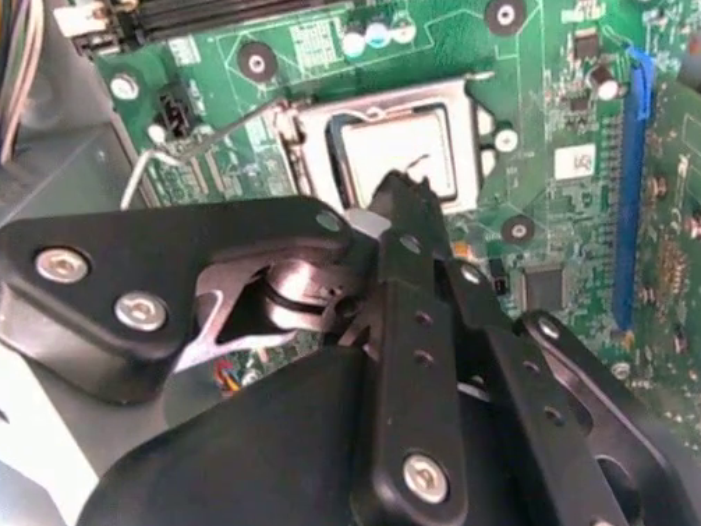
Operator: What distance is point column 243, row 9 from the camera at?
[a] 690 mm [b] 153 mm [c] 72 mm [d] 325 mm
Robot: b
Operator: Estimate depth: point column 194, row 514.
[a] 57 mm [b] 92 mm
Robot: a
Operator: From the camera, how far is point column 336, row 339?
[a] 229 mm [b] 114 mm [c] 457 mm
Robot: b
Operator: Point column 597, row 209 and point column 672, row 331: distance?
[a] 10 mm [b] 48 mm [c] 22 mm
Robot: b
Operator: Has point column 619, row 399 got more than 200 mm of space between it and the camera?
[a] Yes [b] No
Robot: b
